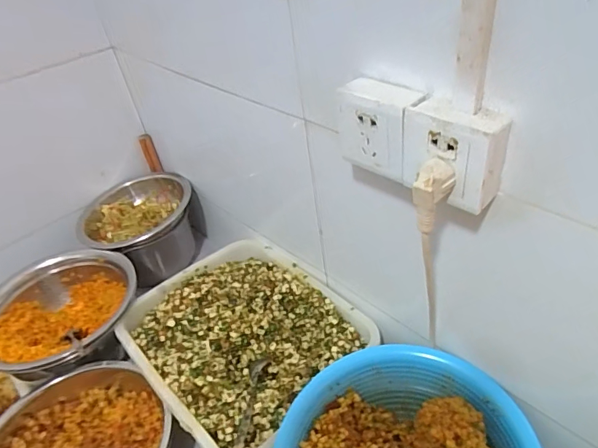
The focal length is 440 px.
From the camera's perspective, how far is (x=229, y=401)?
61.5 centimetres

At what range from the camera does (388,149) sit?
433 mm

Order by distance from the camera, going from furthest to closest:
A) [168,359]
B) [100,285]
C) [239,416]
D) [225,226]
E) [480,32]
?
[225,226]
[100,285]
[168,359]
[239,416]
[480,32]

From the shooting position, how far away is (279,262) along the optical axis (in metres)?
0.851

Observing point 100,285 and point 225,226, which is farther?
point 225,226

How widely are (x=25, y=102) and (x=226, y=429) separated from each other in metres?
0.803

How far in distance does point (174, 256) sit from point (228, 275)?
0.658ft

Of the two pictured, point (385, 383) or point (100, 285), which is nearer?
point (385, 383)

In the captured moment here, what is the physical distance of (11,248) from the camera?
0.969 m

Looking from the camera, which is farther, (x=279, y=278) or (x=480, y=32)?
(x=279, y=278)

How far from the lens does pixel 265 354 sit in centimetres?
73.1

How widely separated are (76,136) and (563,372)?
1059 millimetres

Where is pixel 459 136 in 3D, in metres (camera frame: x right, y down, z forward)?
(0.138, -0.075, 0.363)

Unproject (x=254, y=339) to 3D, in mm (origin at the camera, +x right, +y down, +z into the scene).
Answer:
(-72, 192, 732)

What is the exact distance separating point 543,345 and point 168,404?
1.749 feet

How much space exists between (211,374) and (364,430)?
23.2cm

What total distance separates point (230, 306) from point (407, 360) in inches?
12.43

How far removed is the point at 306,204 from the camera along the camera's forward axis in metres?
0.946

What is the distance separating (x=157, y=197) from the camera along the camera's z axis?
3.489ft

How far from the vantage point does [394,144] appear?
1.387 ft

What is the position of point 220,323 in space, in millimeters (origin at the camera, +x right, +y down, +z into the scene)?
(-127, 162, 726)

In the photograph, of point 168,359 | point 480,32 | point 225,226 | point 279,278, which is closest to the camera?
point 480,32

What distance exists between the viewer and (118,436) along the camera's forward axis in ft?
2.344
